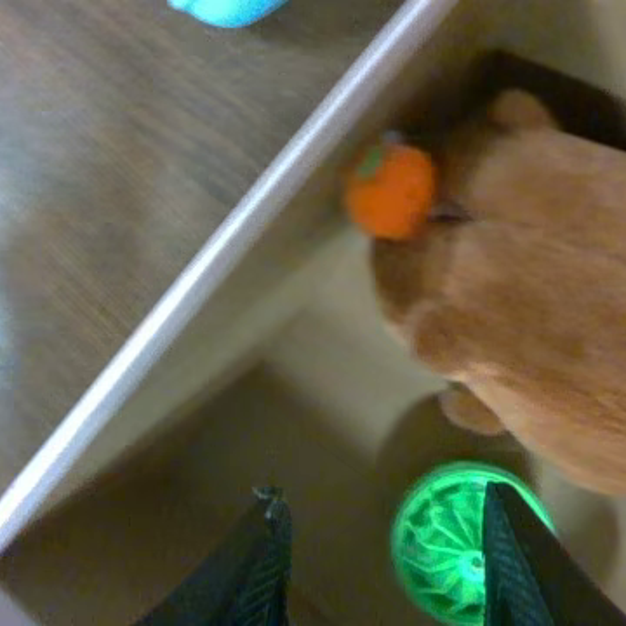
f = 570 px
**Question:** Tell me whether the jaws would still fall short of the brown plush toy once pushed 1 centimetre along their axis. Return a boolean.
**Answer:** true

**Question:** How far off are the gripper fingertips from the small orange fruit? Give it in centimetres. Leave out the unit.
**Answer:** 6.8

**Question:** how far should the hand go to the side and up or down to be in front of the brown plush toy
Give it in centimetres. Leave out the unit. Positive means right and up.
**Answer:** (+4.5, +2.9)

